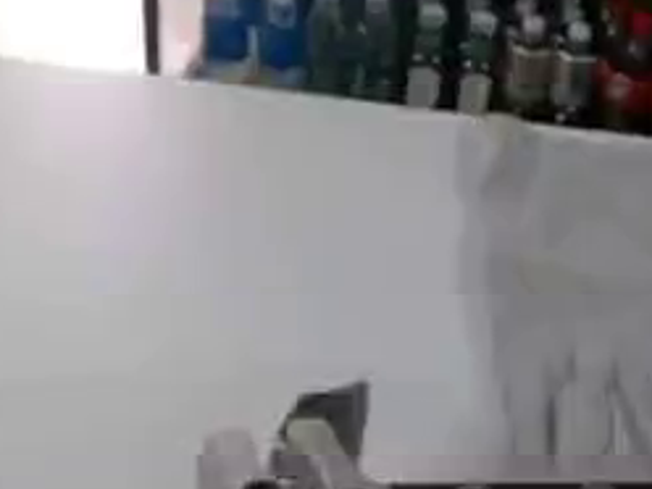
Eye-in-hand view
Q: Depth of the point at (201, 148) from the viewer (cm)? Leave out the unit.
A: 42.2
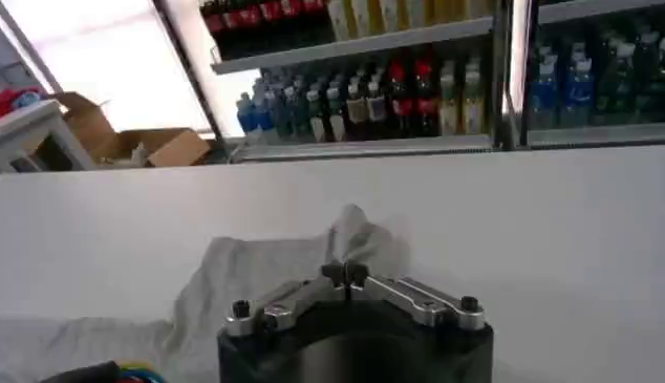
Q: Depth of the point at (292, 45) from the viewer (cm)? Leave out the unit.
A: 110.4
